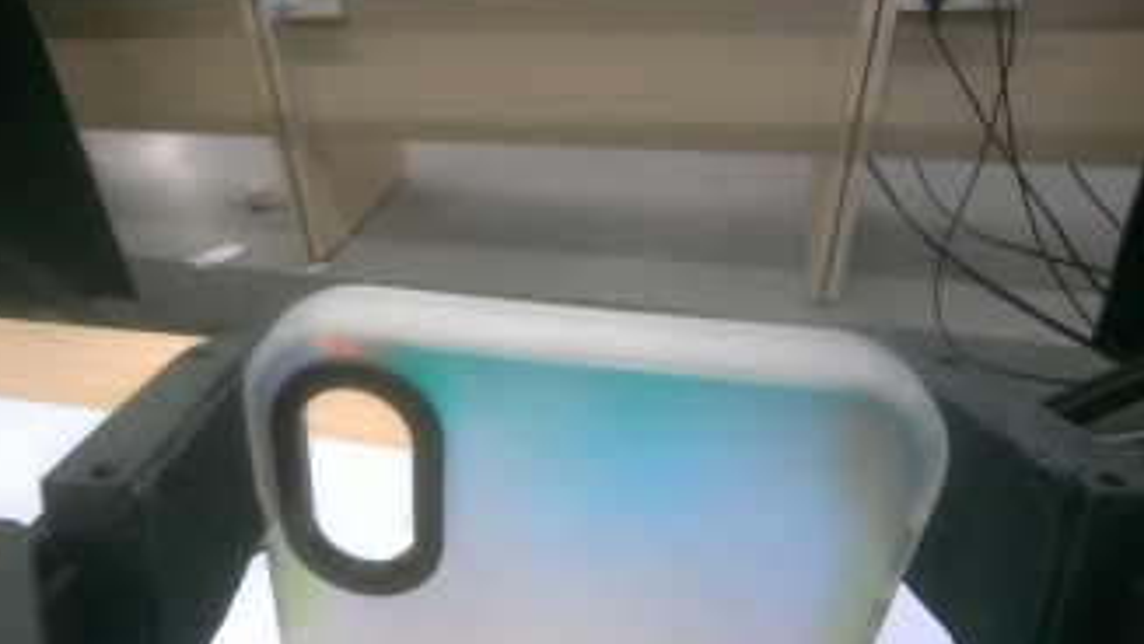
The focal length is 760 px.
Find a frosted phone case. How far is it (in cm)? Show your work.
Location: (687, 481)
Edges: (271, 512), (925, 512)
Span in pixels = 925 - 271 = 654 px
Actual span ~ 7.0 cm
Depth = focal length * actual span / span in pixels = 760 * 7.0 / 654 = 8.1 cm
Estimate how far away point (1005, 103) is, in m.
1.284
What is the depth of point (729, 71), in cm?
144.8
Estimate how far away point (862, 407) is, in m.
0.073
